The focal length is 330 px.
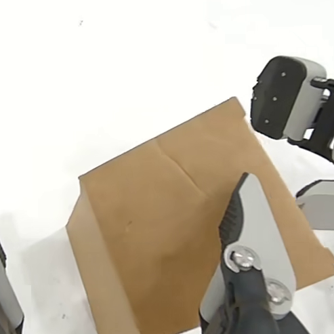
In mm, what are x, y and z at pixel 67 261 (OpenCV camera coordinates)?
(-65, 63, 207)

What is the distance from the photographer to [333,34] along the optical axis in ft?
1.592

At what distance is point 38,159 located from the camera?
9.15 inches

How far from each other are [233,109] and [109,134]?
0.480 ft

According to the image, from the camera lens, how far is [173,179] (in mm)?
136

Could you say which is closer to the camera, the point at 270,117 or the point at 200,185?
the point at 200,185

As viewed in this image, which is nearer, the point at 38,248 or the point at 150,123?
the point at 38,248

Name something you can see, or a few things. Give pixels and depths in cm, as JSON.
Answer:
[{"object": "small brown carton", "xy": [160, 227], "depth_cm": 13.2}]

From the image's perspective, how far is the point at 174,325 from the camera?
0.423 feet

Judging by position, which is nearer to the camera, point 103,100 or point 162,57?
point 103,100

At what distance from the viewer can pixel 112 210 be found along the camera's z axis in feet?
0.451

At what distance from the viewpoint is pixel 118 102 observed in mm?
289

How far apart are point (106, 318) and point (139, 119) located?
17.1 cm

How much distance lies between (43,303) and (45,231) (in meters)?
0.046

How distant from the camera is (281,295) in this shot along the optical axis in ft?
0.295

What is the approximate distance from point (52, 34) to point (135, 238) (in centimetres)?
24.5

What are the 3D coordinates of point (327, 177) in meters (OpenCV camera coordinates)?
(0.155, 0.011, 0.345)

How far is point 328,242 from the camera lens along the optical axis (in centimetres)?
30.4
